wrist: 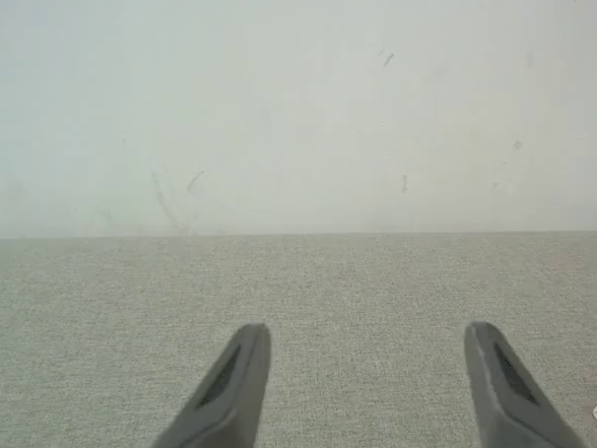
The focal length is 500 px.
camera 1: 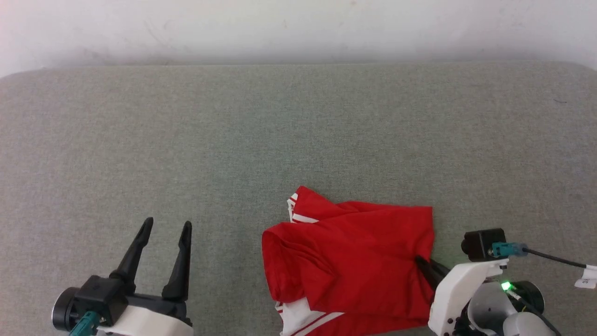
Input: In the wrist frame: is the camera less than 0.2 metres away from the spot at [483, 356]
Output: Yes
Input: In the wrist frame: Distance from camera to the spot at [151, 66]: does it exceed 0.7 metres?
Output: No
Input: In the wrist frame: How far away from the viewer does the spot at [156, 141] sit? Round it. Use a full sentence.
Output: The spot at [156, 141] has a depth from the camera of 0.57 metres.
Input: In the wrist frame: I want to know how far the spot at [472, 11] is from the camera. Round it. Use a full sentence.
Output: In camera coordinates, the spot at [472, 11] has a depth of 0.49 metres.
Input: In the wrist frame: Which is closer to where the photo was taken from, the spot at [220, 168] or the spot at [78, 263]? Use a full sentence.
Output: The spot at [220, 168] and the spot at [78, 263] differ in depth, and the closer of them is the spot at [78, 263].
